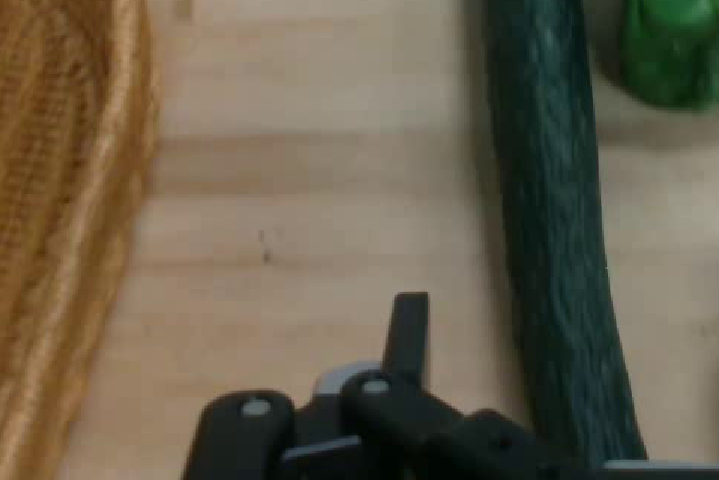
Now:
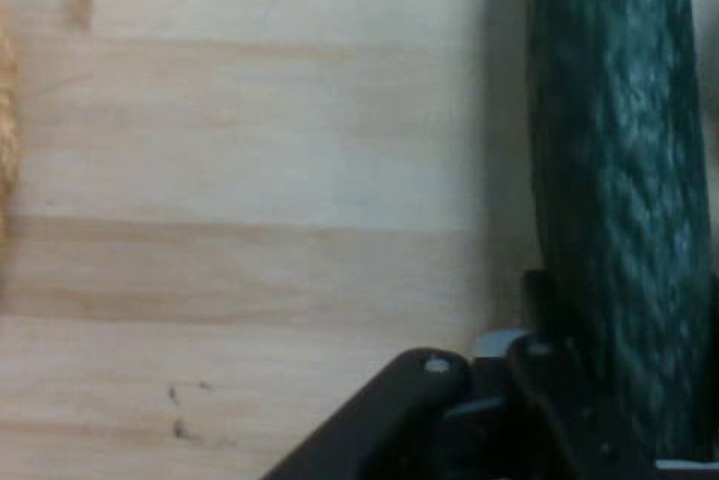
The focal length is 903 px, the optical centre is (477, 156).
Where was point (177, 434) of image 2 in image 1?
[265, 261]
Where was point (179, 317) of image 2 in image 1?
[262, 191]
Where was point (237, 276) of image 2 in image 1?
[296, 164]
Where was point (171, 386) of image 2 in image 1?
[260, 232]
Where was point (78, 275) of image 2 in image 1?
[198, 170]
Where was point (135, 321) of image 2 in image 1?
[235, 195]
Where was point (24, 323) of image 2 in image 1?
[167, 201]
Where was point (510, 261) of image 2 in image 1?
[465, 143]
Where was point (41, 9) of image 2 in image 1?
[160, 9]
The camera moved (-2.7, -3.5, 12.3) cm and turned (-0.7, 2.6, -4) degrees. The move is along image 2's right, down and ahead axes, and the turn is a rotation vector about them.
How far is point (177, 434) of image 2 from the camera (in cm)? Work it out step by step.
Same point in image 1: (265, 261)
Lens distortion: small
Without the rotation = (265, 261) rotated by (0.7, -2.6, 4) degrees = (215, 234)
Disparity in y = 234 − 434 = -200 px
Pixels from centre = 234 − 156 = 78 px
Depth = (focal length × move down − pixels from centre × move ahead) / disparity = (903 × (-3.5) − 78 × 12.3) / (-200) = (-3160.5 − 959.4) / (-200) = -4119.9 / (-200) = 20.6 cm
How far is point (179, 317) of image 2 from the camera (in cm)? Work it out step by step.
Same point in image 1: (262, 191)
Lens distortion: small
Without the rotation = (262, 191) rotated by (0.7, -2.6, 4) degrees = (217, 164)
Disparity in y = 164 − 317 = -153 px
Pixels from centre = 164 − 156 = 8 px
Depth = (focal length × move down − pixels from centre × move ahead) / disparity = (903 × (-3.5) − 8 × 12.3) / (-153) = (-3160.5 − 98.4) / (-153) = -3258.9 / (-153) = 21.3 cm
